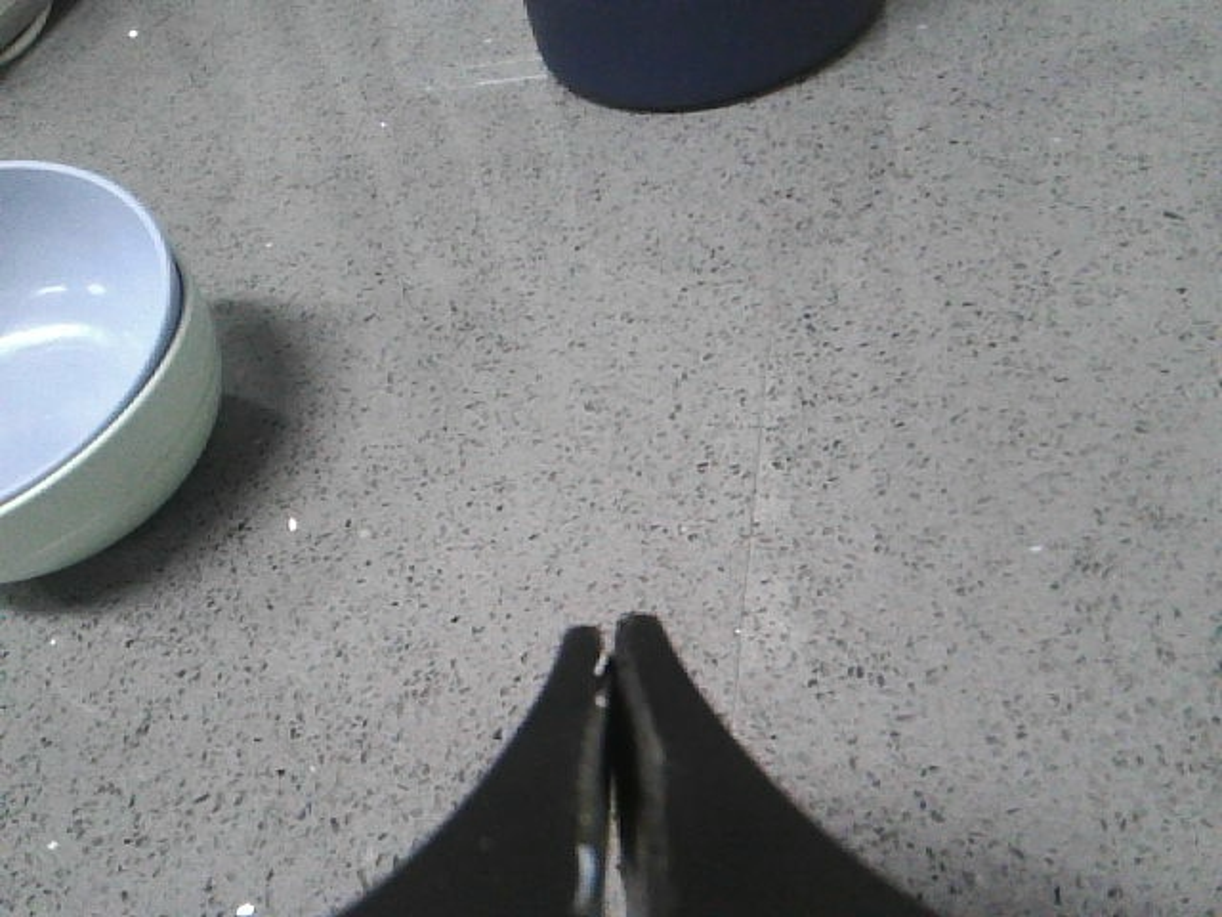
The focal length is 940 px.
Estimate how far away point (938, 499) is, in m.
0.25
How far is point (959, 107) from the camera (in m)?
0.35
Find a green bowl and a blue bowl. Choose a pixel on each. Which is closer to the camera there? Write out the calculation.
Green bowl: pixel (115, 478), depth: about 26.9 cm
Blue bowl: pixel (67, 323), depth: about 34.6 cm
Compare the depths: 26.9 < 34.6
Closer: green bowl
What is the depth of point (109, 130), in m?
0.50
